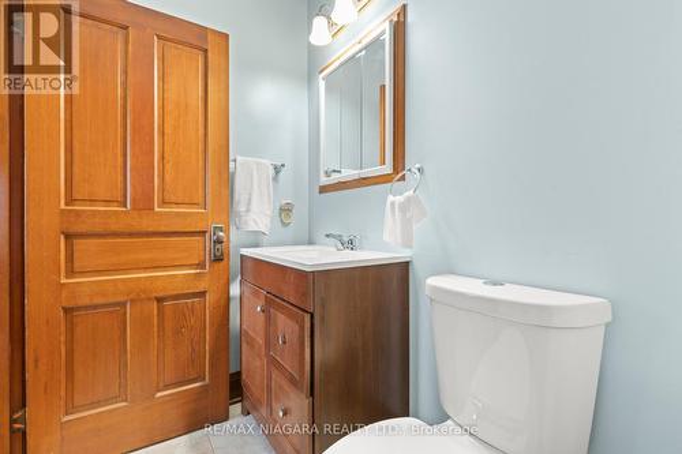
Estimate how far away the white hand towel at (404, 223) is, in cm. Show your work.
Opposite edges: (409, 190), (408, 248)
True span ~ 21.5 cm
Apparent span = sqrt((409 - 408)**2 + (248 - 190)**2) = 58 px
Focal length ~ 340 px
Distance = focal length * true span / apparent span = 340 * 21.5 / 58 = 126.0 cm
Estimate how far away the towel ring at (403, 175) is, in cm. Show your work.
Opposite edges: (389, 194), (422, 165)
True span ~ 17.7 cm
Apparent span = sqrt((422 - 389)**2 + (194 - 165)**2) = 44 px
Distance = focal length * true span / apparent span = 340 * 17.7 / 44 = 136.8 cm
